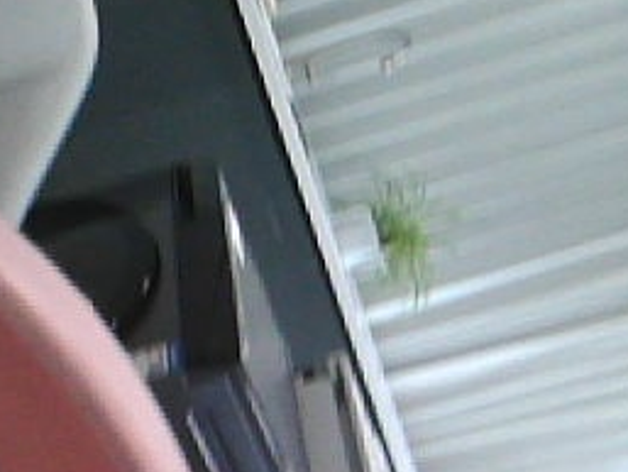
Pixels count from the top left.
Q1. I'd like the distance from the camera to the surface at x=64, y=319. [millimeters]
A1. 116 mm

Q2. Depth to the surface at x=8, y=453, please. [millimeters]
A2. 154 mm

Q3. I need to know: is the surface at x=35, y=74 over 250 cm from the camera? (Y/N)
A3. N

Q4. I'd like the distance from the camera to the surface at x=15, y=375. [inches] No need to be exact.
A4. 6 in

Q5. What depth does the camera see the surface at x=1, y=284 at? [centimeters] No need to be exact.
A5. 11 cm

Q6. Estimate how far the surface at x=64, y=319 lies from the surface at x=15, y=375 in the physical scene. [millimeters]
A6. 35 mm

